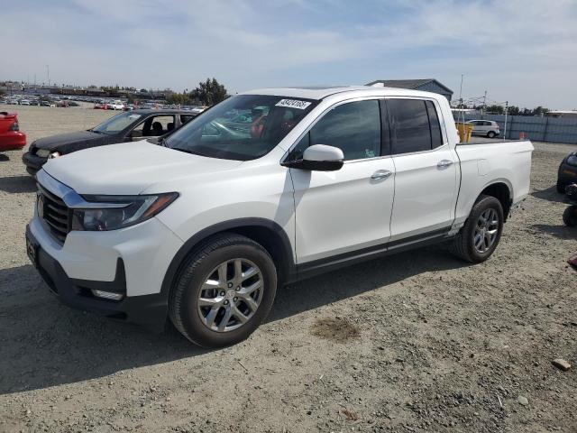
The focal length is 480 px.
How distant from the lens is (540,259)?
19.1ft

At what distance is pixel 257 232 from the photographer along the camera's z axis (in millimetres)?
3613

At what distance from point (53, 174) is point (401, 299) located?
3.21 metres

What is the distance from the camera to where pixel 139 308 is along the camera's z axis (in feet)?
10.2

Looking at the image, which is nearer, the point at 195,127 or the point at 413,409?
the point at 413,409

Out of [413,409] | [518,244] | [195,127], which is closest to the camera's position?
[413,409]

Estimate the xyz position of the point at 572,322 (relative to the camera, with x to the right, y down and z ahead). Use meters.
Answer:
(2.52, 0.94, 4.23)

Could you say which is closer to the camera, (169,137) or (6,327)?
(6,327)

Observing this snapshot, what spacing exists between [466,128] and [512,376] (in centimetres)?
1958

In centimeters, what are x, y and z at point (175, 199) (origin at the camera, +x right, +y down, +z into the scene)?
(-74, -11, 311)

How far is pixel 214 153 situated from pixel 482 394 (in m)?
2.60

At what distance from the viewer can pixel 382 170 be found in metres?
4.16

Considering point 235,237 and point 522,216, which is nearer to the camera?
point 235,237

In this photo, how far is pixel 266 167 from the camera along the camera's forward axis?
3555 millimetres

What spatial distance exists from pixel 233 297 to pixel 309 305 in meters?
1.08

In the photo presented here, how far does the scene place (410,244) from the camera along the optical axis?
4.62 meters

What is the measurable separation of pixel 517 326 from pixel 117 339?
10.8ft

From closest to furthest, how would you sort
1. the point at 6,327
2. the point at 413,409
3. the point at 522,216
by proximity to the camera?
1. the point at 413,409
2. the point at 6,327
3. the point at 522,216

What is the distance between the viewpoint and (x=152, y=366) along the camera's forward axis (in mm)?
3320

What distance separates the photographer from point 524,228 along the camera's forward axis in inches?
285

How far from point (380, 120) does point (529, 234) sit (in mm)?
3895

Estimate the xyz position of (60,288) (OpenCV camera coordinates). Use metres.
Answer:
(-1.51, 0.48, 3.17)

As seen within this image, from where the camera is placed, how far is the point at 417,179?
176 inches
